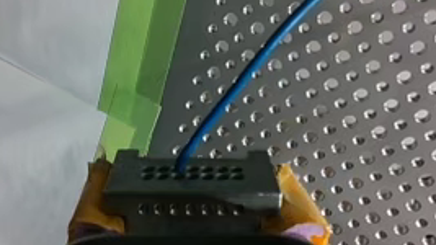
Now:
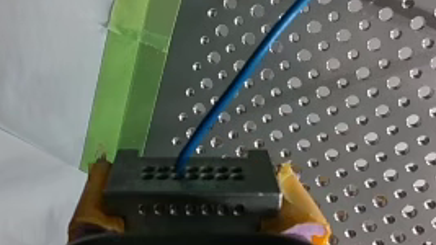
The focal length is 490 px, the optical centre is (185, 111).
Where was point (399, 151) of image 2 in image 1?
[432, 90]
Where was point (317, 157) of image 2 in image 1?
[345, 98]
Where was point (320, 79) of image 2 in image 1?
[353, 13]
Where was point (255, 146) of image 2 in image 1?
[280, 85]
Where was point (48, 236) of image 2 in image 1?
[67, 175]
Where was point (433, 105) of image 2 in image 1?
out of view
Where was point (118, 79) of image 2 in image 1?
[137, 14]
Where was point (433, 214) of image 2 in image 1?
out of view
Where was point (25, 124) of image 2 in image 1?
[41, 63]
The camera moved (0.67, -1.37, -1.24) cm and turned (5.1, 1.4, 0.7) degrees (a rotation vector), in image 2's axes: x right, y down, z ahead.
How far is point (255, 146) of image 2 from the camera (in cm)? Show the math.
In image 1: (280, 85)
Lens distortion: small
Corrected for the turn = (280, 85) rotated by (-5.1, -1.4, -0.7) degrees = (267, 128)
Disparity in y = 128 - 146 = -18 px
Pixels from centre = 128 - 111 = 17 px
Depth = (focal length * move down - pixels from centre * move ahead) / disparity = (490 * (-1.37) - 17 * (-1.24)) / (-18) = (-671.3 - (-21.08)) / (-18) = -650.22 / (-18) = 36.1 cm
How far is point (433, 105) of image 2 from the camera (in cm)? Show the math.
In image 1: out of view, so can't triangulate
Estimated depth ≈ 32.0 cm
